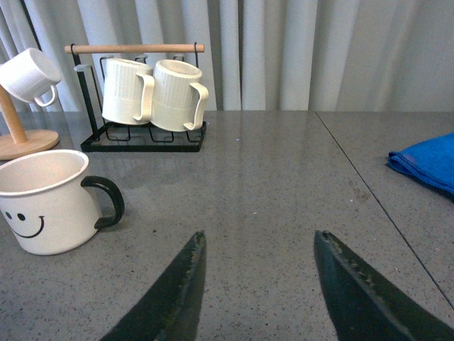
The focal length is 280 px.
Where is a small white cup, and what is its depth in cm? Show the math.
Position in the image: (130, 82)
Opposite edges: (126, 123), (130, 60)
Size in pixels = √((130 − 126)² + (123 − 60)²) = 63 px
Actual size ≈ 10.3 cm
Depth = focal length × actual size ÷ size in pixels = 280 × 10.3 ÷ 63 = 45.8 cm
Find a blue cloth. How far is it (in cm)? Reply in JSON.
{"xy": [428, 160], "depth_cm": 43.8}
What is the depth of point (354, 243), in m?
0.318
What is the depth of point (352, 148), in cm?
53.9
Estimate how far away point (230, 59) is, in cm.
69.1
